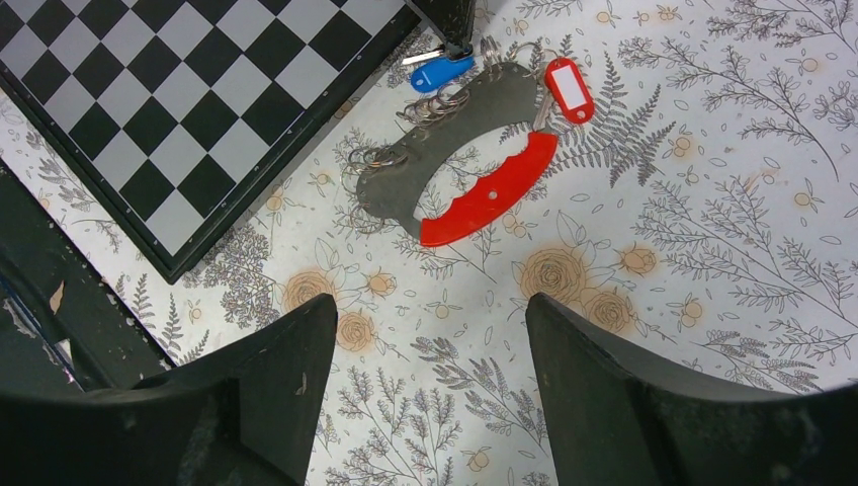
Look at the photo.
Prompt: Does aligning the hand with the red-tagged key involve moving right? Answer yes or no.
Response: yes

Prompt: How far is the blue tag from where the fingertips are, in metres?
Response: roughly 0.221 m

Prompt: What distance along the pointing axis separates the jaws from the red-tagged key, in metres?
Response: roughly 0.201 m

